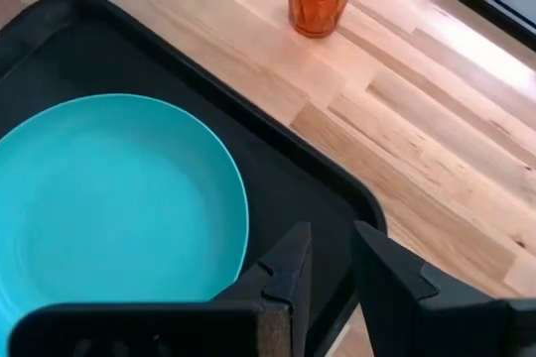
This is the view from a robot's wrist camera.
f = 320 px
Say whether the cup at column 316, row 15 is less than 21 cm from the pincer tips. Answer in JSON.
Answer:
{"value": false}
